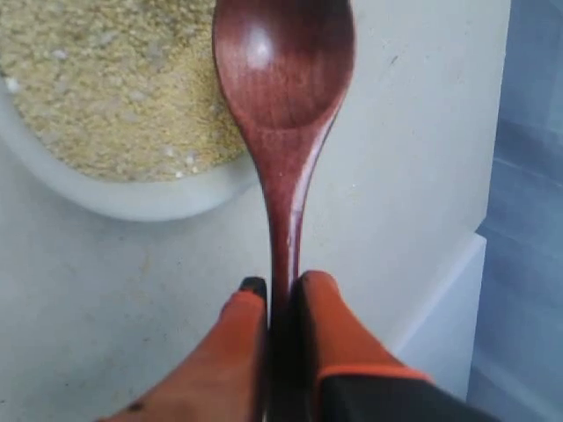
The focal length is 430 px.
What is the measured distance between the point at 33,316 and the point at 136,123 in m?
0.113

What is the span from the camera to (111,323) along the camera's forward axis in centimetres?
22.4

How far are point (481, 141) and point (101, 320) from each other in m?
0.464

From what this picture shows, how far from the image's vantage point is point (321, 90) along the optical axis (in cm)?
11.4

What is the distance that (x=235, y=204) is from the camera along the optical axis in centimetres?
25.3

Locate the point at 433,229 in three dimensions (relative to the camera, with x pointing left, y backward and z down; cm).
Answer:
(-18.7, -53.4, 4.4)

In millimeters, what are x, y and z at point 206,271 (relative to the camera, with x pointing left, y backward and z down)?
(45, -260, 47)

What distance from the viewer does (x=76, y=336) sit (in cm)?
21.2

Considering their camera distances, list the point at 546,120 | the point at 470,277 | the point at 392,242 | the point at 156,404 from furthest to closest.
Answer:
the point at 470,277 > the point at 546,120 > the point at 392,242 > the point at 156,404

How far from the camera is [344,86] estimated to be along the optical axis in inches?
4.53

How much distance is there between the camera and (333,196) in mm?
331

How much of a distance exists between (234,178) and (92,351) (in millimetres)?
129

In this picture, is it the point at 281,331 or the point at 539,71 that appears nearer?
the point at 281,331

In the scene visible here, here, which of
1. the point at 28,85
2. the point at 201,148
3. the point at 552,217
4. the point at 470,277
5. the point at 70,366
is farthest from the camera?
the point at 470,277

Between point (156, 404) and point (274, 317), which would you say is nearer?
point (156, 404)

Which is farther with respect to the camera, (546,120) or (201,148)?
(546,120)

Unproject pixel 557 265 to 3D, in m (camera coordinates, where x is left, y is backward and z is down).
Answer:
(-0.485, -0.767, 0.126)

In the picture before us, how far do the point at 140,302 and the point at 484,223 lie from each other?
2.414ft

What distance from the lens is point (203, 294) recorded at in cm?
26.9

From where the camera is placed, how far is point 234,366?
7.4 cm

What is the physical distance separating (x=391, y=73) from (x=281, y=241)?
24.3 cm

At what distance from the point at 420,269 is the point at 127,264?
44.2 centimetres

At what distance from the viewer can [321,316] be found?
0.311ft
